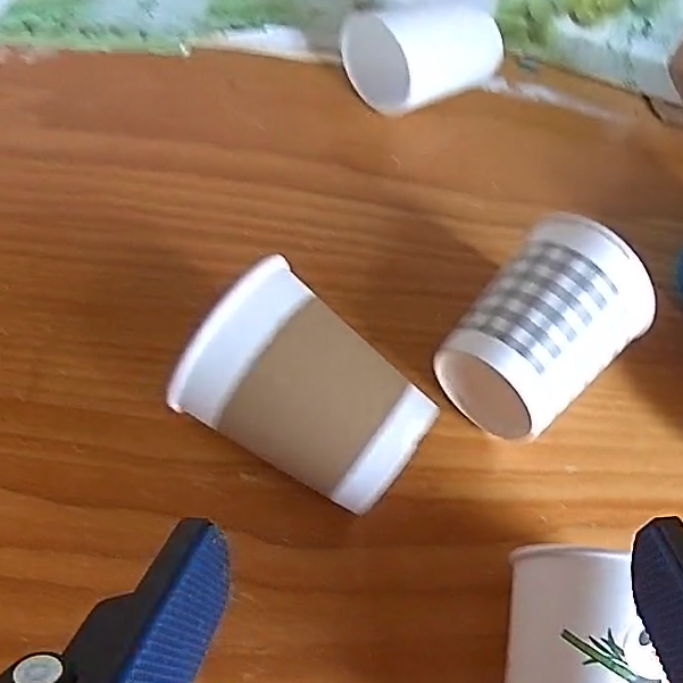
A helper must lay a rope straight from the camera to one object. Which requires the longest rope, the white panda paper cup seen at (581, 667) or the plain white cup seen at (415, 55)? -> The plain white cup
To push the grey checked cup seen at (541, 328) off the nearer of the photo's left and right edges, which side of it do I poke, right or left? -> Left
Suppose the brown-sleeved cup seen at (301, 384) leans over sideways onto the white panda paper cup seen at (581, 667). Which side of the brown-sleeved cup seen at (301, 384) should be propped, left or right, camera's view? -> Right
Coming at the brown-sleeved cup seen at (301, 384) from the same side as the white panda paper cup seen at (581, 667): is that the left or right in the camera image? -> Right
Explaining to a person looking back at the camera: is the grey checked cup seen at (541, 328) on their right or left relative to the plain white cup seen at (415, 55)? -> Left
